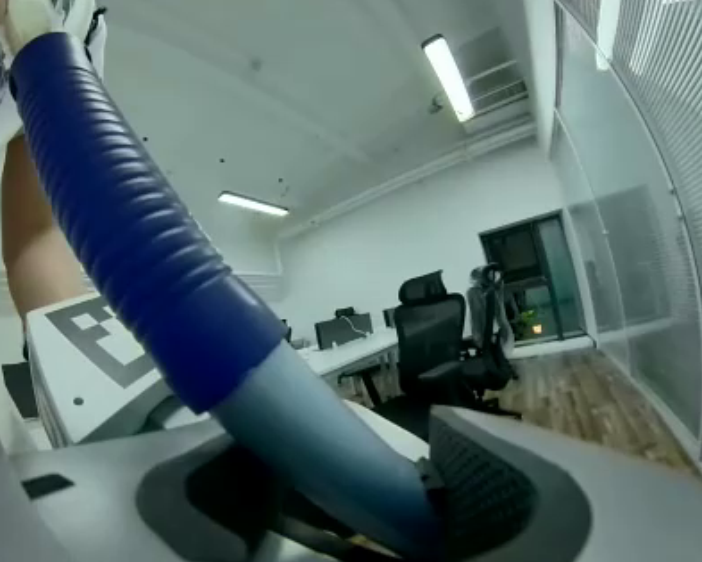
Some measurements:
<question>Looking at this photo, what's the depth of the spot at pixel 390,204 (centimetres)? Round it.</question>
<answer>422 centimetres.</answer>
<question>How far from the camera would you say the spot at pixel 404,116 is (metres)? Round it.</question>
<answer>3.32 metres.</answer>
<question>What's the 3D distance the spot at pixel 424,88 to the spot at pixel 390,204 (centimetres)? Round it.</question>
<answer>181 centimetres.</answer>
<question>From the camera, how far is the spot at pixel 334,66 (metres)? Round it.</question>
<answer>2.44 metres.</answer>
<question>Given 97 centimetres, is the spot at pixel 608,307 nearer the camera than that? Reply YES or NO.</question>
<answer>NO.</answer>
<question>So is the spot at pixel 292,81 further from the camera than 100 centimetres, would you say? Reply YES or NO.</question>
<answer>YES.</answer>
